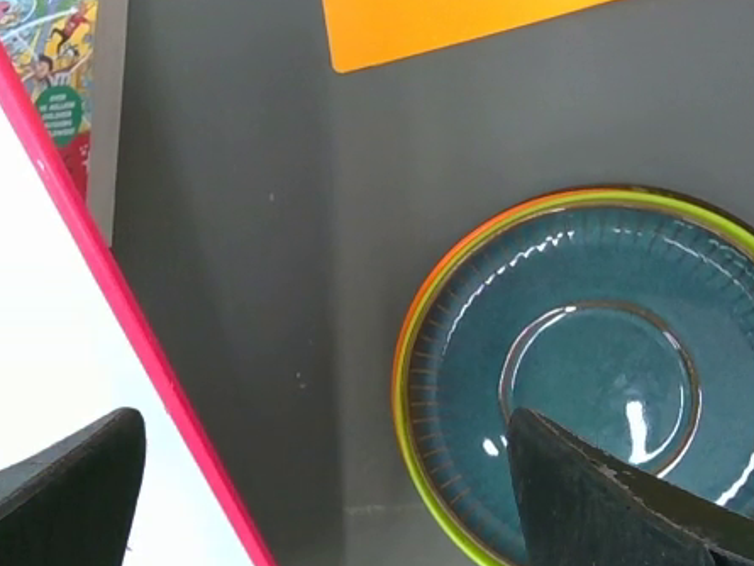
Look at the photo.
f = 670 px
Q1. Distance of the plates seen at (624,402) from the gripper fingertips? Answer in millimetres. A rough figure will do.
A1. 148 mm

